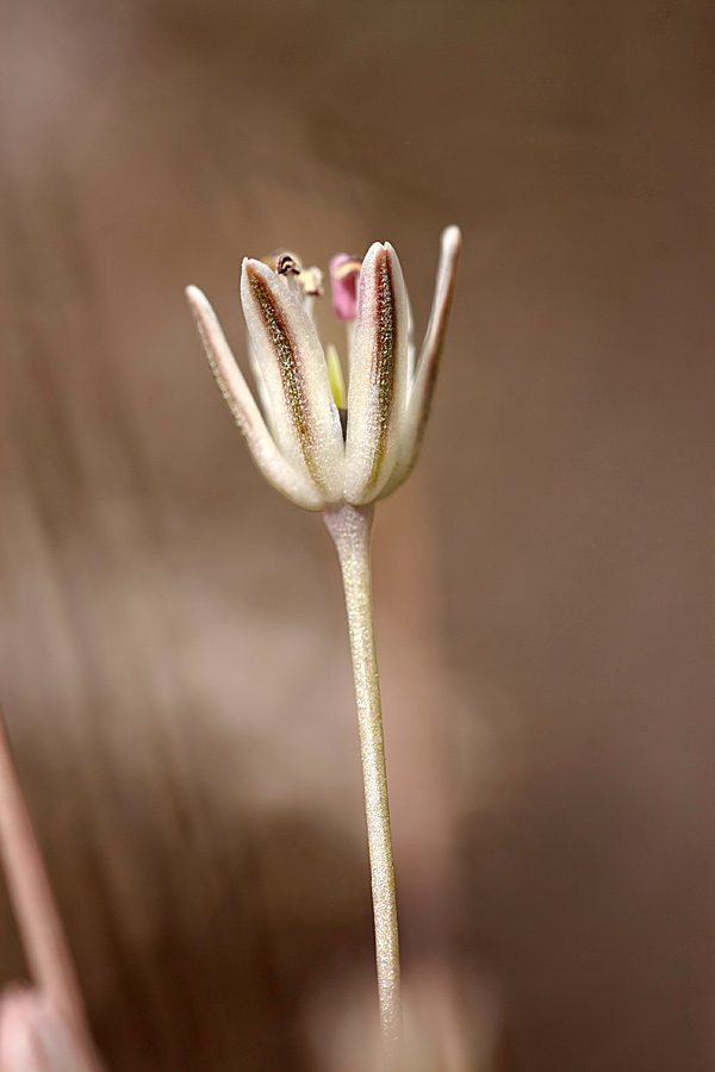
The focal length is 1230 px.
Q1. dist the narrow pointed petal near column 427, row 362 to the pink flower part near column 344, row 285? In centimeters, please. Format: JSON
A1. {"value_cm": 0.5}

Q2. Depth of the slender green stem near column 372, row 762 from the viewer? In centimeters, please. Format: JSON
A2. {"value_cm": 2.6}

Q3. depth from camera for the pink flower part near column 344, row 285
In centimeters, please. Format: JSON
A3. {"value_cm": 3.1}

